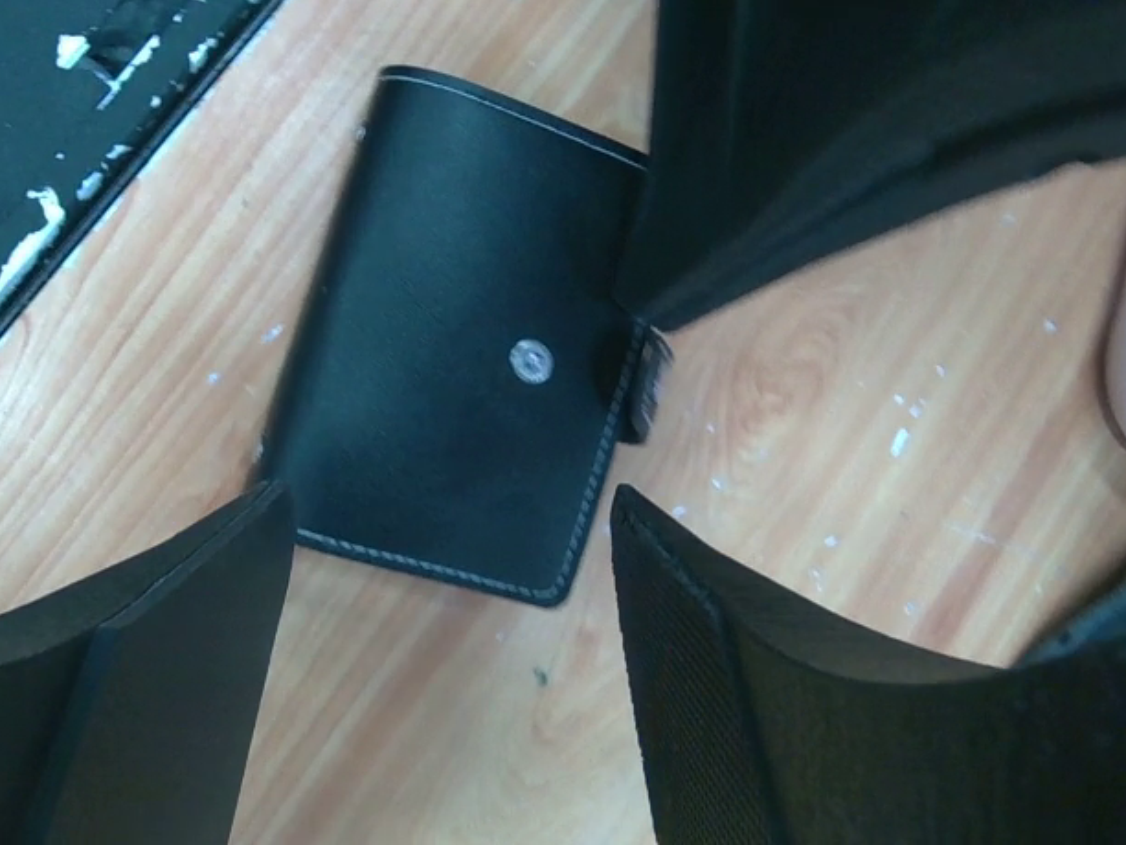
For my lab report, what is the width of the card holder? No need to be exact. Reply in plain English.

Just about 7cm.

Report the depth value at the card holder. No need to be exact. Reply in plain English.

Looks like 17cm.

